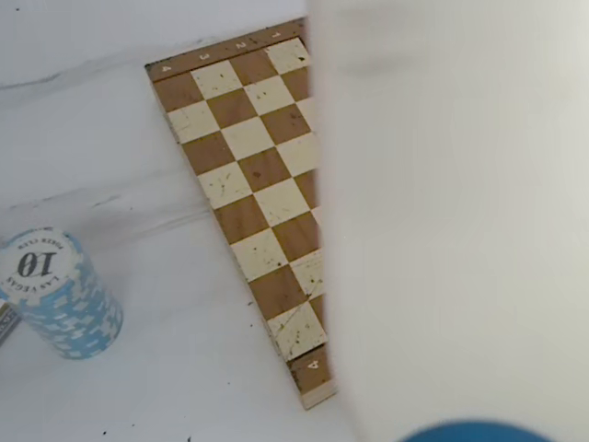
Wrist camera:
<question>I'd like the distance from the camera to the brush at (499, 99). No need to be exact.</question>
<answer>2 in.</answer>
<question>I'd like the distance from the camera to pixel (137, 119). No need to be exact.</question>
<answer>18 in.</answer>
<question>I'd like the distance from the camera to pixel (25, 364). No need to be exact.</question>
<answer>15 in.</answer>
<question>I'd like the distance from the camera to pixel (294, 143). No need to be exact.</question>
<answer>16 in.</answer>
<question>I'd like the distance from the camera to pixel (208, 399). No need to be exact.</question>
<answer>14 in.</answer>
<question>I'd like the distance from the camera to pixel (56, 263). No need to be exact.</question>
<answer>13 in.</answer>
